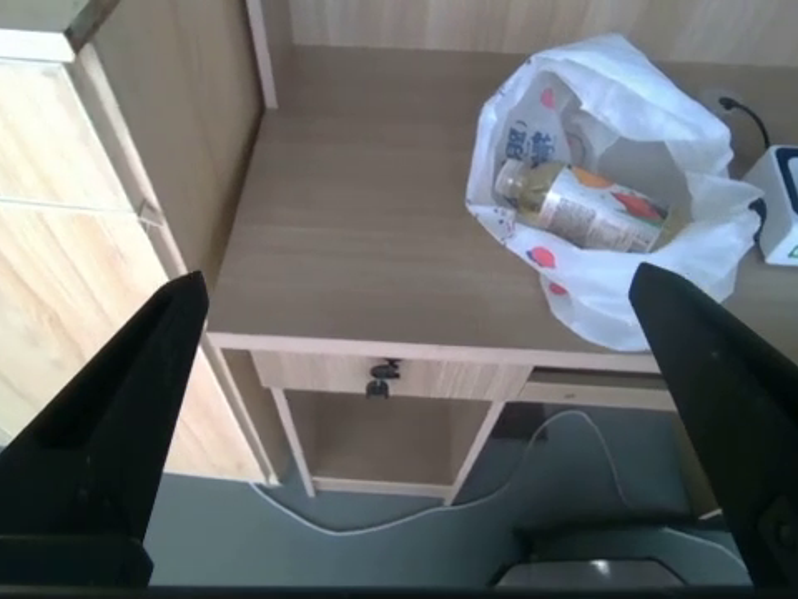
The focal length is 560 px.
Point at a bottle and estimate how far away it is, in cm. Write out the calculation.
Pixel: (574, 205)
Edge pixels: (500, 174), (657, 239)
Apparent size = √((657 - 500)² + (239 - 174)²) = 170 px
True size ≈ 16.1 cm
Distance from the camera = focal length · true size / apparent size = 560 · 16.1 / 170 = 53.0 cm
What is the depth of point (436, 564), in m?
1.055
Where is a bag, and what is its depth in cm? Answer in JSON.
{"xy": [589, 110], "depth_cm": 60.1}
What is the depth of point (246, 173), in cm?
62.7
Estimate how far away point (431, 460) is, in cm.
105.7
